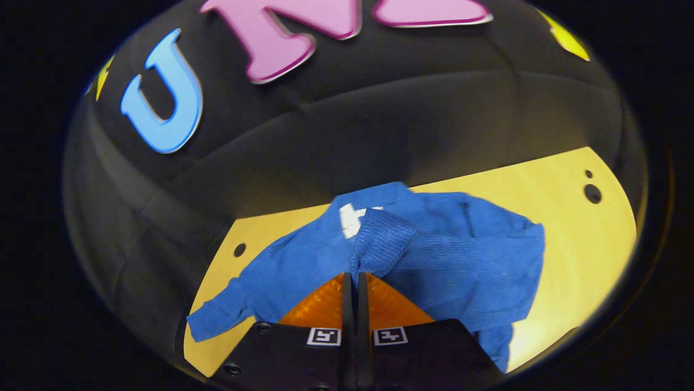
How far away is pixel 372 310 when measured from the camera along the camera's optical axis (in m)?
0.086

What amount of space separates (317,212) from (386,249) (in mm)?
319

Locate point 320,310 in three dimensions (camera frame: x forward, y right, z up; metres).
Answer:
(0.086, -0.014, -0.069)

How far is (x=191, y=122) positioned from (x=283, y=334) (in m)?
0.421

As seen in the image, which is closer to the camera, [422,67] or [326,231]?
[422,67]

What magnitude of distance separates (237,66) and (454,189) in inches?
17.84

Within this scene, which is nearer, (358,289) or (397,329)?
(397,329)

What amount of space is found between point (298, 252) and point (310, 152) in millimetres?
230

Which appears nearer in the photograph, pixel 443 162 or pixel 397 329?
pixel 397 329

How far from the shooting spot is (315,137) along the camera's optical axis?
311 millimetres

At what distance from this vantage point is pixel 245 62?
0.630ft

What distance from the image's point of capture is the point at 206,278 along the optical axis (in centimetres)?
44.4

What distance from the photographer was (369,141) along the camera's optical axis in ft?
1.015

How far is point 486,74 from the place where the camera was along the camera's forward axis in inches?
6.73

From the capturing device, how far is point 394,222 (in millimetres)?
185

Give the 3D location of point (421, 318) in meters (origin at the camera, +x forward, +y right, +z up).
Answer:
(0.074, 0.036, -0.068)

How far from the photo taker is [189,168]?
0.388 metres
